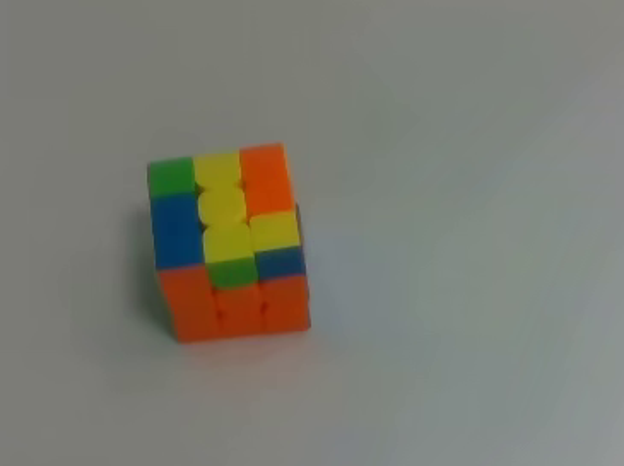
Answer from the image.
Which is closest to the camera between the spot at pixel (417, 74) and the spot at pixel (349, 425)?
The spot at pixel (349, 425).

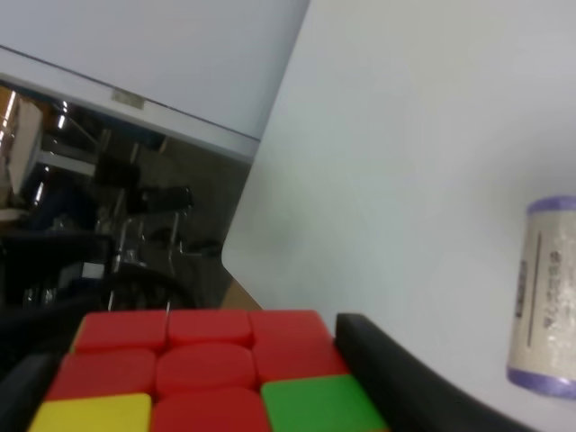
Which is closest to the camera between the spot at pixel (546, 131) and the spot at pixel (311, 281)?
The spot at pixel (546, 131).

